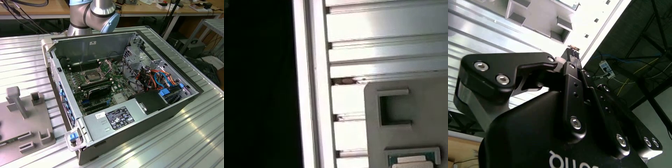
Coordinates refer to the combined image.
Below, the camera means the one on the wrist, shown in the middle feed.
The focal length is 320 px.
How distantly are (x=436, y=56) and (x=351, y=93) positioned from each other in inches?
3.95

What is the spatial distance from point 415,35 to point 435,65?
0.130ft

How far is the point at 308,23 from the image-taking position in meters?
0.364

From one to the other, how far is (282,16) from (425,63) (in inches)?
38.01

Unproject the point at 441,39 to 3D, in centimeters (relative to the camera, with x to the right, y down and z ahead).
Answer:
(11.2, -4.8, 33.2)

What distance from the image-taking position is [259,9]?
4.077 feet

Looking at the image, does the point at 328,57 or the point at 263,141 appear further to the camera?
the point at 263,141

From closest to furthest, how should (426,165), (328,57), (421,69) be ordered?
(426,165) < (421,69) < (328,57)

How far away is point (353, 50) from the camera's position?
1.154 ft

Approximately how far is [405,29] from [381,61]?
0.043 meters

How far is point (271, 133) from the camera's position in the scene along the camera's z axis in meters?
1.241

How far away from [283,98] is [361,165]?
2.979 feet

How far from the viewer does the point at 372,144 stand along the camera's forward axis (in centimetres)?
34.2

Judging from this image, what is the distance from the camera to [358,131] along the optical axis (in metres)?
0.351

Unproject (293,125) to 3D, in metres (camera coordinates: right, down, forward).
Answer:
(-0.152, 0.154, 1.224)

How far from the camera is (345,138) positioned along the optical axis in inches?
13.94

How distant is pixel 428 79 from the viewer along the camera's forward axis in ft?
1.080

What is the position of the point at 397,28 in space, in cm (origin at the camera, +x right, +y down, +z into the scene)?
(6.7, -6.1, 34.1)

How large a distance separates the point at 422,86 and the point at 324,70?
0.354 feet

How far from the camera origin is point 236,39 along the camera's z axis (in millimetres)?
1261

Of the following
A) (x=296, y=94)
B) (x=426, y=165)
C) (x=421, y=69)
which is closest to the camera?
(x=426, y=165)

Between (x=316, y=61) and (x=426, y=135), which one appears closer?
(x=426, y=135)

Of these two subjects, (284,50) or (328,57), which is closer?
(328,57)
